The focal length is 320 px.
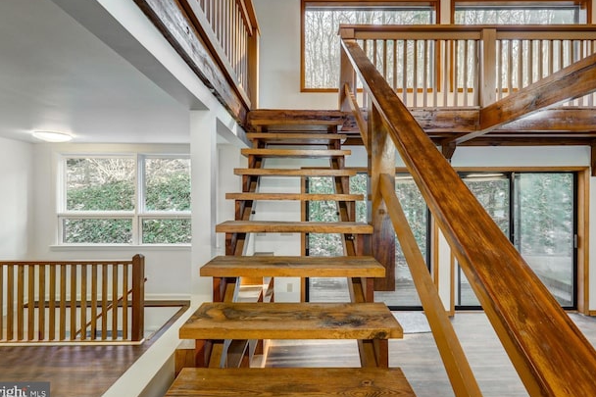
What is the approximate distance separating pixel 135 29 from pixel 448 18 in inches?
177

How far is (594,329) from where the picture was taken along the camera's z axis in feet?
12.2

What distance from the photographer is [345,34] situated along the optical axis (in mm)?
2823

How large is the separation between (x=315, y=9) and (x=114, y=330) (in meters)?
4.51

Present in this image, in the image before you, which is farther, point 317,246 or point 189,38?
point 317,246

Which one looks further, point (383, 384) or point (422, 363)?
point (422, 363)

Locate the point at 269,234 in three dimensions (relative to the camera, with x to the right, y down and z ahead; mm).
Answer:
(-369, 459, 4089)

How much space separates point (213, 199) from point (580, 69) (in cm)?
211

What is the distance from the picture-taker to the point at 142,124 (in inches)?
130

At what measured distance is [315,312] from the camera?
1213 mm

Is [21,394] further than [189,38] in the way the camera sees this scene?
Yes

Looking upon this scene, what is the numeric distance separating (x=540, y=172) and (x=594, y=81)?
10.2ft

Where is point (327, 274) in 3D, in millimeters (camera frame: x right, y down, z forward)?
(128, 329, 1393)

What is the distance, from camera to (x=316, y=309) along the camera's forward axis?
1241 millimetres

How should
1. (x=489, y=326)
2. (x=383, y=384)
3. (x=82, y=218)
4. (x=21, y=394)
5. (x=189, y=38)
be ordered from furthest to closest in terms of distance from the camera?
(x=82, y=218)
(x=489, y=326)
(x=21, y=394)
(x=189, y=38)
(x=383, y=384)

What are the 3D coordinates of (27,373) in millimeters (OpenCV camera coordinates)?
(-2062, 1338, 2460)

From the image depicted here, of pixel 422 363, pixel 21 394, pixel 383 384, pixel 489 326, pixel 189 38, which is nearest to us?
pixel 383 384

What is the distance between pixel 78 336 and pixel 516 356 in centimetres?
479

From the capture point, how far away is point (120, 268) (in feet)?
14.6

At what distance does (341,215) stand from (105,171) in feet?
13.4

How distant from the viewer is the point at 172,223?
467 centimetres

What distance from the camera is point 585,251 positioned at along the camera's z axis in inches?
161

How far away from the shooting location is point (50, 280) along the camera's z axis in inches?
114
